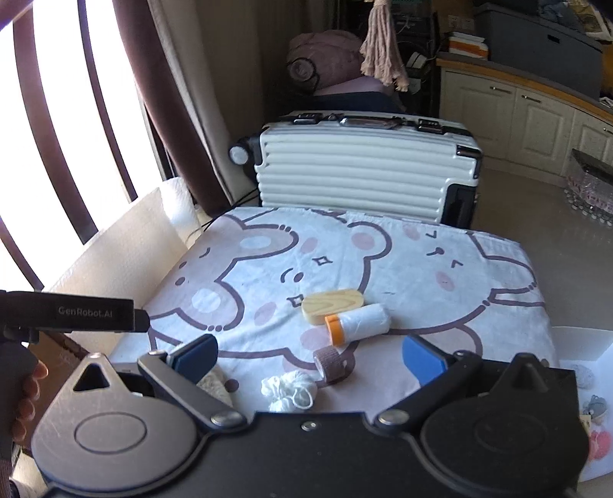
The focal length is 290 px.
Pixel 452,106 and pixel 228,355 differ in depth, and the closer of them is pixel 228,355.
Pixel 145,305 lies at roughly 50 cm from the camera.
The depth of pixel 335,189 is 60 cm.
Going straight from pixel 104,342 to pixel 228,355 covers 27 cm.
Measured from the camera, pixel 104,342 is 42 cm away.
